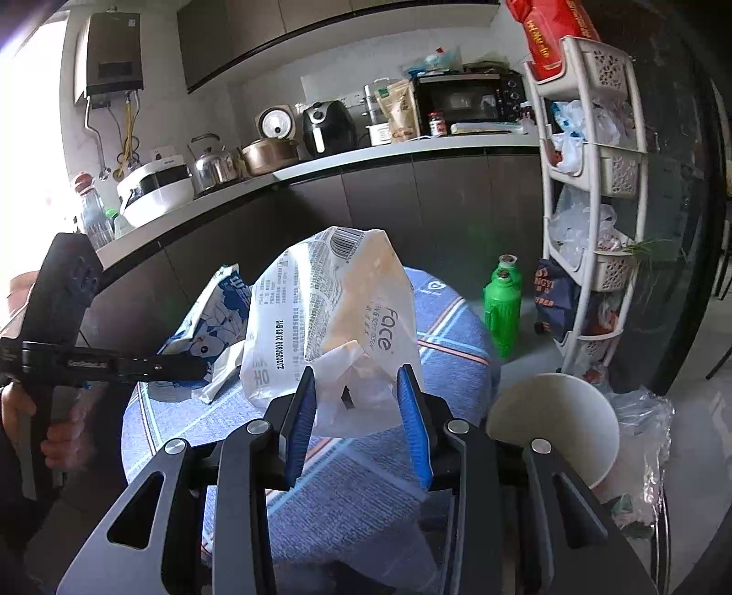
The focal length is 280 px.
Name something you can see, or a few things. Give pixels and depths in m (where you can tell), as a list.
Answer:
- dark counter (320,170): 1.091 m
- white shelf rack (595,183)
- plastic liner (643,448)

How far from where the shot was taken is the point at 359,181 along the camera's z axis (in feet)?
3.534

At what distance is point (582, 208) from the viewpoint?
0.624m

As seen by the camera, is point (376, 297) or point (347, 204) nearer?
point (376, 297)

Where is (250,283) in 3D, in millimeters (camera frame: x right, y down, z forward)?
(-401, -94, 1000)

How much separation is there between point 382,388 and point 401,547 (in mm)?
135

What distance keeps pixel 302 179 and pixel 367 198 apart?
311 mm

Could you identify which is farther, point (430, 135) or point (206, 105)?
point (206, 105)

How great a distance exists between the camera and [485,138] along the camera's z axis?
0.846 metres

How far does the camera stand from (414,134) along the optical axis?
102.0 centimetres

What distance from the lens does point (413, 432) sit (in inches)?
3.22

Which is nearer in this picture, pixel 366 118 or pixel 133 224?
pixel 133 224

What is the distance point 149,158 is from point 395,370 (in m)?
1.555

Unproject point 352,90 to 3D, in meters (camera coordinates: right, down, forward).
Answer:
(-0.035, -1.243, 1.256)

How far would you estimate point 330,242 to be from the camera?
0.142 m

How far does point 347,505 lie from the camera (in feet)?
0.579

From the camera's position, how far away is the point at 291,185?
3.768 feet

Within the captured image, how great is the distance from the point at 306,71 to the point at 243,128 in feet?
1.820
